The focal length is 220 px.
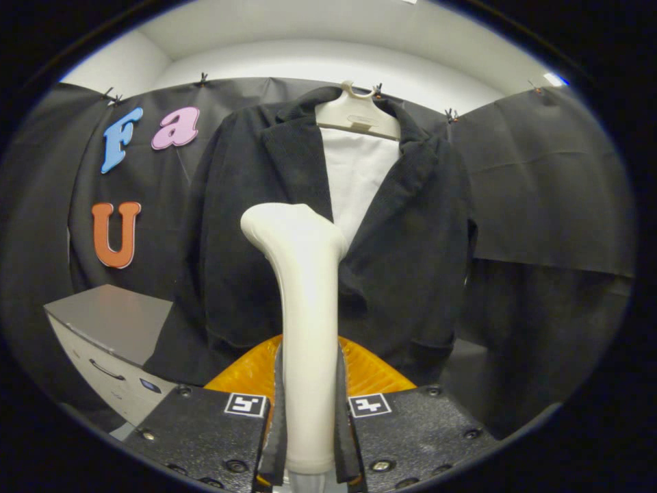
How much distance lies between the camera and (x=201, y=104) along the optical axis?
578 millimetres

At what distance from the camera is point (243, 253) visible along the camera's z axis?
0.220 m

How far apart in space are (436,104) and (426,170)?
0.995 m

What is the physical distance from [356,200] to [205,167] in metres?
0.219

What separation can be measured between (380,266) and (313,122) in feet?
0.782

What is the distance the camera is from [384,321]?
244 mm

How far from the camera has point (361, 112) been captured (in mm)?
291

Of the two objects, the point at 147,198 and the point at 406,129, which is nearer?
the point at 406,129

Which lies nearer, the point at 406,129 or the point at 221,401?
the point at 221,401

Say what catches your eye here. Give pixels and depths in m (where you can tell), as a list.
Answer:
- pale hanger [359,116]
- black cloth wall [540,185]
- jacket [230,260]: 0.217 m
- grey cabinet [109,325]

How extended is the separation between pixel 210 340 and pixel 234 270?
0.101 m

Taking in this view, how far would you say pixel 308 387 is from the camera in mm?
84

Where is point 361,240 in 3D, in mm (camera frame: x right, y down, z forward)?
(38, -8, 250)

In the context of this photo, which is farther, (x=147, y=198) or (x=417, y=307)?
(x=147, y=198)

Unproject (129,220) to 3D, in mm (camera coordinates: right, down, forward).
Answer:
(-736, -118, 559)

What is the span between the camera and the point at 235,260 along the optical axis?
218mm

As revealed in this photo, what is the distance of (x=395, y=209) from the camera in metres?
0.254

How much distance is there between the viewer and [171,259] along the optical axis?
61.9 cm
